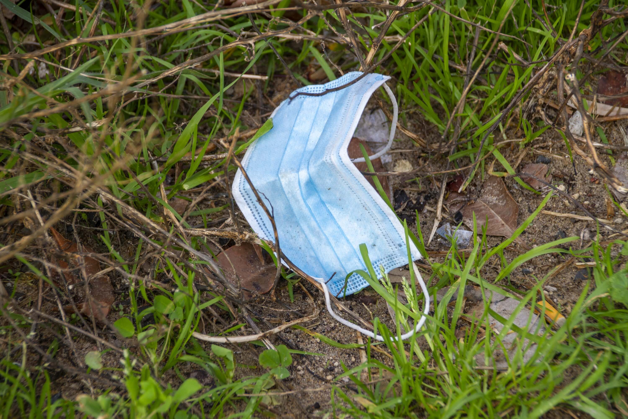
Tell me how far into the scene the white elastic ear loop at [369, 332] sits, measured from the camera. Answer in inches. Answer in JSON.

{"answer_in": 14}

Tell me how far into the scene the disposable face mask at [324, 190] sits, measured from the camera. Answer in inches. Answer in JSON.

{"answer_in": 16}

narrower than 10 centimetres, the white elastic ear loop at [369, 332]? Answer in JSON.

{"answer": true}

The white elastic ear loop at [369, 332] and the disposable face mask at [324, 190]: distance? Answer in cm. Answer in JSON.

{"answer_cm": 12}

